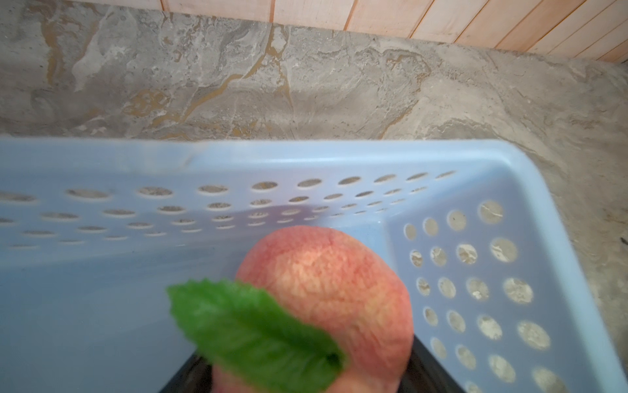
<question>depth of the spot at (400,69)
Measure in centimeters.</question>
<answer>20.3 centimeters</answer>
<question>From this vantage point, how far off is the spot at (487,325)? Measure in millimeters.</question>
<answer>95 millimeters</answer>
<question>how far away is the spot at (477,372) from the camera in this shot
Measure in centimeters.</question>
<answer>10.0 centimeters</answer>
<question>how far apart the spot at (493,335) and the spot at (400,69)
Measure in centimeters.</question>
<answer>20.0 centimeters</answer>
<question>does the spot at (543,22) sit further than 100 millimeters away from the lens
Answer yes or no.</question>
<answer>Yes</answer>
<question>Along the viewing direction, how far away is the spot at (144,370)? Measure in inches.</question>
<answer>3.8 inches</answer>
